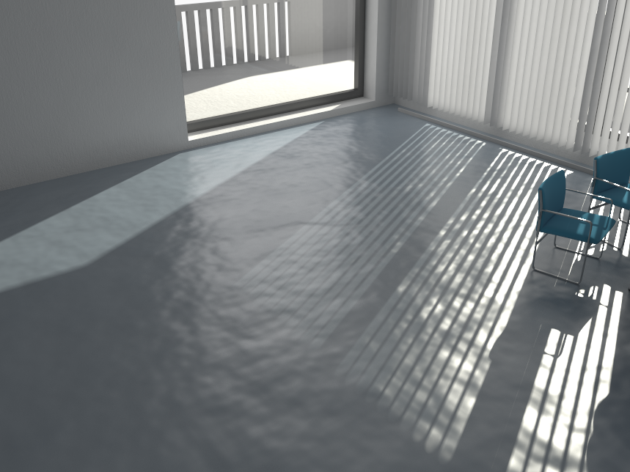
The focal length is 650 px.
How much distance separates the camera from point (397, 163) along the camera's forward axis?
745 cm

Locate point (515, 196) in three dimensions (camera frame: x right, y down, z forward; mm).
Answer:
(2044, -399, 6565)

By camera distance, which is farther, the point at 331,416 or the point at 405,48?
the point at 405,48

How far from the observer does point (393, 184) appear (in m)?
6.89

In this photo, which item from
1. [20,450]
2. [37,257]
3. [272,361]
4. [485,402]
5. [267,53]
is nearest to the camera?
[20,450]

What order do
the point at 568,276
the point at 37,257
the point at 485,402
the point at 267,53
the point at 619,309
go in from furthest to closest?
the point at 267,53 → the point at 37,257 → the point at 568,276 → the point at 619,309 → the point at 485,402

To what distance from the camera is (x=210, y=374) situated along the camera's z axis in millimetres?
4135

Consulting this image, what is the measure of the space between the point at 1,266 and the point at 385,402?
135 inches

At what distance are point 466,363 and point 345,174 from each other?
3.40 m

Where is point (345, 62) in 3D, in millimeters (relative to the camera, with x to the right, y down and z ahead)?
(444, -2500, 9316)

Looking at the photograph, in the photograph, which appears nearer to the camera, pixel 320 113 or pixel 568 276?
pixel 568 276

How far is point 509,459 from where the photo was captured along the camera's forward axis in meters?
3.47

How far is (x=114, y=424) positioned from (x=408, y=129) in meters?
5.93

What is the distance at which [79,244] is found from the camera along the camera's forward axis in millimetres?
5743

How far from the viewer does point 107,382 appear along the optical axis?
161 inches

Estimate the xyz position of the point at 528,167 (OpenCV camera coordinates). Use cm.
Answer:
(241, -78, 729)

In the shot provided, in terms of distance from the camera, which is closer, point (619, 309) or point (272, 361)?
point (272, 361)

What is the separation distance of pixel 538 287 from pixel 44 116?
517 cm

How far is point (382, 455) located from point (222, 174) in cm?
436

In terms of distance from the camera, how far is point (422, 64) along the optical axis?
29.0 feet

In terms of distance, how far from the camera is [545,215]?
5056mm

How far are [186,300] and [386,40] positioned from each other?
5.72 metres

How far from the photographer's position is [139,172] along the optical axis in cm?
727
